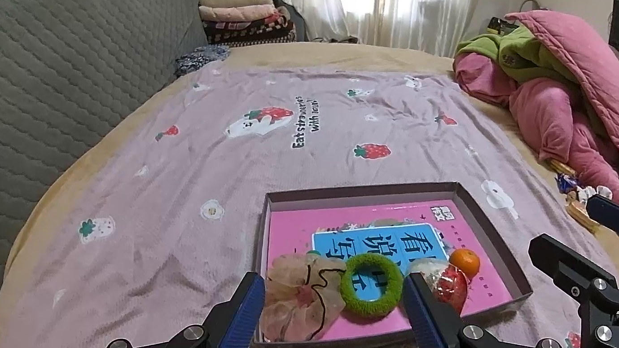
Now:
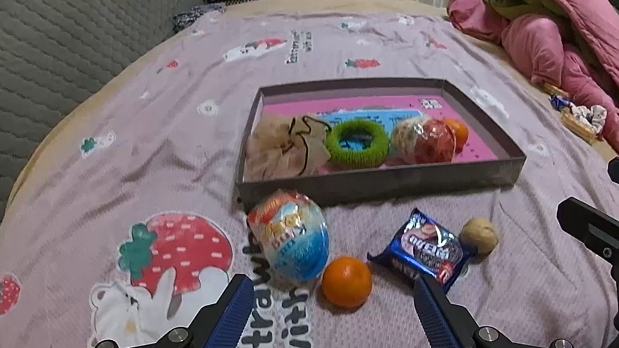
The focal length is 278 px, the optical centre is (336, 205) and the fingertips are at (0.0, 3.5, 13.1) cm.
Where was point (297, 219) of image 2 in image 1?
out of view
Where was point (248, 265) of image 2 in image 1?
out of view
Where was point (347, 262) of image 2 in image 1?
out of view
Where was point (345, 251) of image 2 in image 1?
out of view
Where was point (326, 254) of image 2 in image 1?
out of view
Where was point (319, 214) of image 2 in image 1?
out of view
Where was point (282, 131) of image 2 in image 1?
[298, 282]
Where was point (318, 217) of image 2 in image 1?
out of view
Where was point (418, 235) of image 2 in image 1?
out of view
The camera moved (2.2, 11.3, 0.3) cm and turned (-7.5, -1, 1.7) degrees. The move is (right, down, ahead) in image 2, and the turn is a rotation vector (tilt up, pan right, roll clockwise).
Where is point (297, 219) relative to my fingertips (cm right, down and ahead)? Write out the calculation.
In image 1: out of view, so can't triangulate
Estimated depth: about 19.1 cm
Right of the camera = (x - centre x) * depth / focal length = (297 - 336) * 19.1 / 278 = -2.7 cm
Down from the camera = (y - centre y) * depth / focal length = (219 - 205) * 19.1 / 278 = 1.0 cm
Offset = (right, down, depth) - fingertips = (-2.7, 1.0, 19.1) - (0.0, 3.5, 13.1) = (-2.7, -2.5, 6.0) cm
Would the fingertips close on that exact spot? no
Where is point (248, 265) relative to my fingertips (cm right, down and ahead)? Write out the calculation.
In image 1: out of view, so can't triangulate
Estimated depth: about 21.4 cm
Right of the camera: about -7.1 cm
Down from the camera: about 4.9 cm
Offset = (right, down, depth) - fingertips = (-7.1, 4.9, 21.4) - (0.0, 3.5, 13.1) = (-7.1, 1.4, 8.3) cm
Would the fingertips close on that exact spot? no
